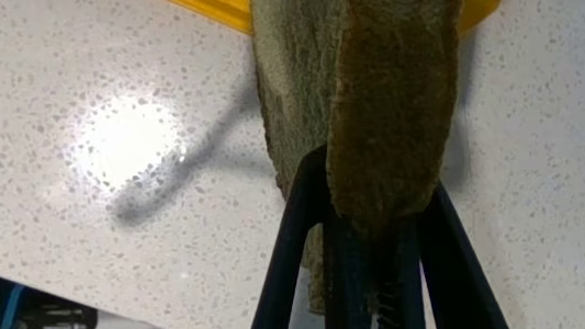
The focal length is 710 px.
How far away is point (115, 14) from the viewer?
1.353 ft

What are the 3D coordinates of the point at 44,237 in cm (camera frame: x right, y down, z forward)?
(-15.2, 4.5, 42.9)

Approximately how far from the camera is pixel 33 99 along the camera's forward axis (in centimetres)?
41.5

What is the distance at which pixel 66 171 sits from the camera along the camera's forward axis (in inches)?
16.70

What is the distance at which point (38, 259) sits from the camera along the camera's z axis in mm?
431

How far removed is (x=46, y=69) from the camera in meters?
0.413

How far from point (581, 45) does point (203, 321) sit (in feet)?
0.972

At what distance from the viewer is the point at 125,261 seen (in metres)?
0.437

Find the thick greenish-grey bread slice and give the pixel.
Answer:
(357, 15)

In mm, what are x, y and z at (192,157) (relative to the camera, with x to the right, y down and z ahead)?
(-61, -4, 431)

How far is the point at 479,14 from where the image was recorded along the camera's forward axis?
1.340 feet

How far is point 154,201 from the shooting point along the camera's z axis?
1.420 ft

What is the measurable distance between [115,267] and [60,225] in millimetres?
42

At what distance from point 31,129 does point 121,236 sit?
0.082 metres

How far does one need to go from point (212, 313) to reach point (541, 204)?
8.89 inches
